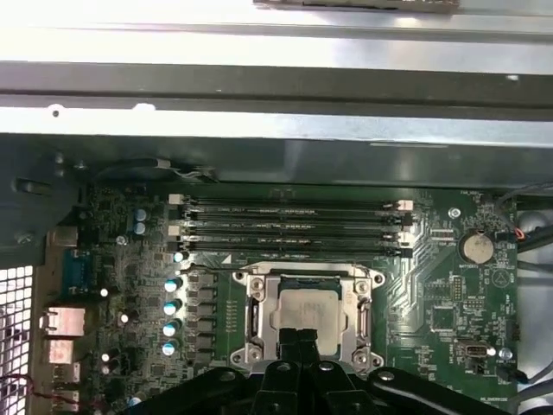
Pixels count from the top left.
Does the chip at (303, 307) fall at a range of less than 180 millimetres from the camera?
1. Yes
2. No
2
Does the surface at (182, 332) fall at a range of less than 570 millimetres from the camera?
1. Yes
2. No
1
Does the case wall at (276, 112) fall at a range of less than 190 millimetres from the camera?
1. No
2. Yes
2
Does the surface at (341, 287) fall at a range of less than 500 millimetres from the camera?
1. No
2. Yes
2
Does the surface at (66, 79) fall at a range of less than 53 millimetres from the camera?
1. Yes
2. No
2
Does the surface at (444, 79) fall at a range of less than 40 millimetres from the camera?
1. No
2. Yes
1
